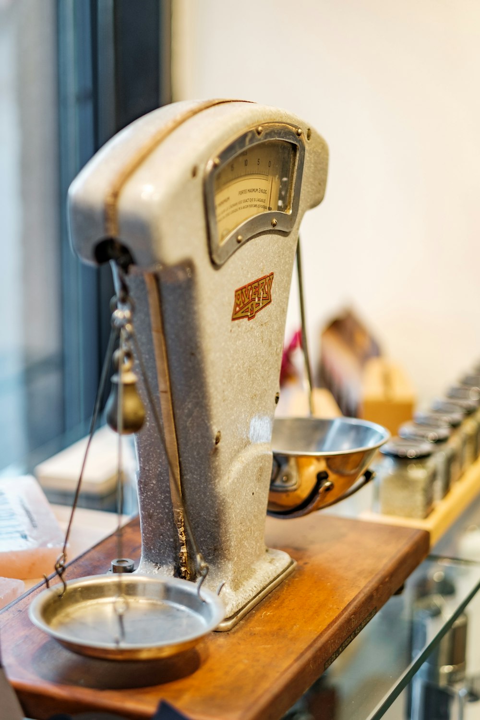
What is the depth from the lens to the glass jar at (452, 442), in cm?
215.1
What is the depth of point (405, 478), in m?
1.94
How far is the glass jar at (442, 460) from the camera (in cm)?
205.2
